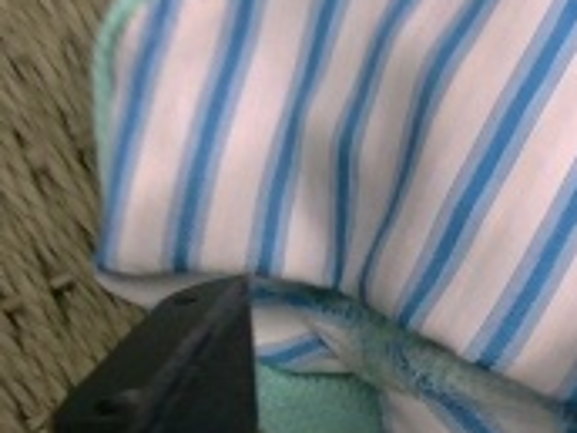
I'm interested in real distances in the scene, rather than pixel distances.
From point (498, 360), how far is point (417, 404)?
18mm

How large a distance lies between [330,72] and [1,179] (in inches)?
3.25

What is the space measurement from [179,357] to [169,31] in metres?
0.071

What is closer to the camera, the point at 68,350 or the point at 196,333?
the point at 196,333

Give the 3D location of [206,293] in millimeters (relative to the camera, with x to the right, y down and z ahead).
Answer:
(-10, 10, 93)

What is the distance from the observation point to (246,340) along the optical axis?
0.093m

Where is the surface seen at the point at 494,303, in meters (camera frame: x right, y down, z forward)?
(0.029, 0.012, 0.100)

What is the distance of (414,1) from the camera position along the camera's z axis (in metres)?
0.114

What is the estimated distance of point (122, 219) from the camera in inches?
5.13

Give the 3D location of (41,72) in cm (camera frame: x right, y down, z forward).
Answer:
(-5.1, -3.0, 17.2)

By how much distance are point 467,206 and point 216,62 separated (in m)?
0.052

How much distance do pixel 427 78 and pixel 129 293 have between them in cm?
5.9

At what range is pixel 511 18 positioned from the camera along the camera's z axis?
10.5 cm

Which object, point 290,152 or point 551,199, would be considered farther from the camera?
point 290,152

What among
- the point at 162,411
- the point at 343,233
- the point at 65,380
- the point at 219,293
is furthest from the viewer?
the point at 65,380

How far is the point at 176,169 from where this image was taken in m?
0.129

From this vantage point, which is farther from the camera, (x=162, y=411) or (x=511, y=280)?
(x=511, y=280)

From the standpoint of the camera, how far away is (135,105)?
13.2cm

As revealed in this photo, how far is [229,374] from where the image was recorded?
0.088 meters

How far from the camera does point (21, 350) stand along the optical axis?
0.525ft

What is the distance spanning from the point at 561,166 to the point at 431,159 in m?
0.019

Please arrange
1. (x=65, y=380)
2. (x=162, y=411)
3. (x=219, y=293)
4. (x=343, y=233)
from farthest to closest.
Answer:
1. (x=65, y=380)
2. (x=343, y=233)
3. (x=219, y=293)
4. (x=162, y=411)

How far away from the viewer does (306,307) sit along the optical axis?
0.127 m
